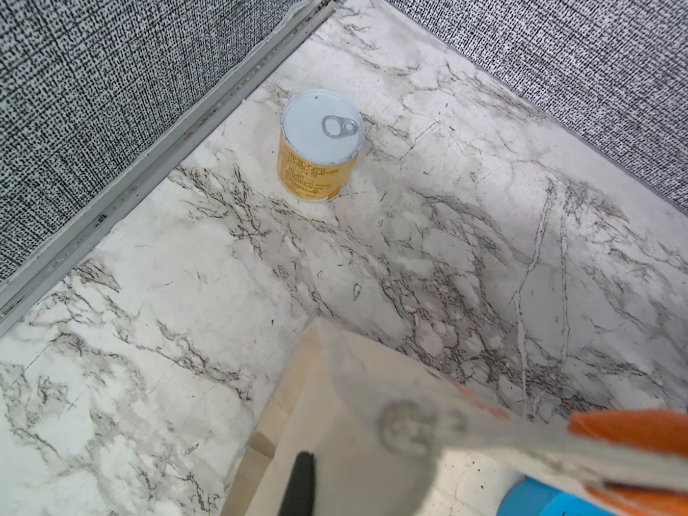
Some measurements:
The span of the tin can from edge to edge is 6.9 centimeters.
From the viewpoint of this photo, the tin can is 29.2 centimeters away.
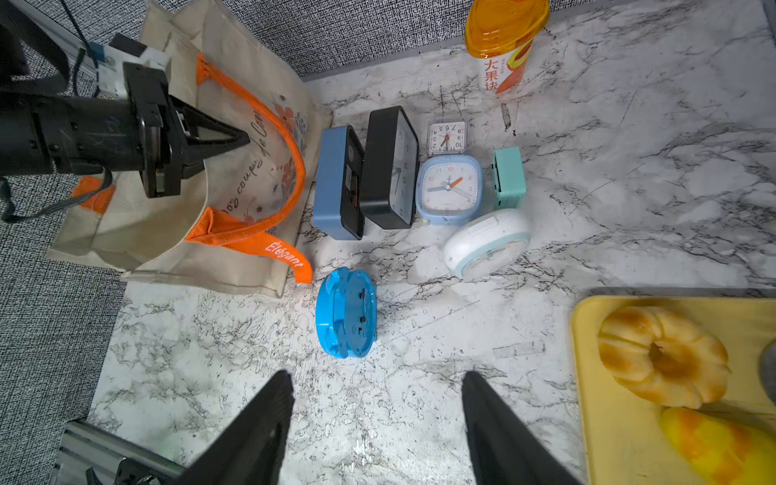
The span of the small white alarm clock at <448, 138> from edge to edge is 5.9 centimeters.
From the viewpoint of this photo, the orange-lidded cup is 37.0 centimeters away.
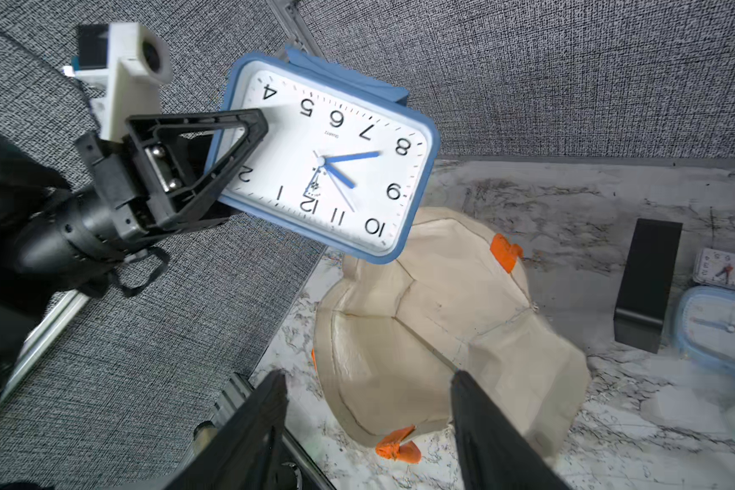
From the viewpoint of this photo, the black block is 35.0 centimeters away.
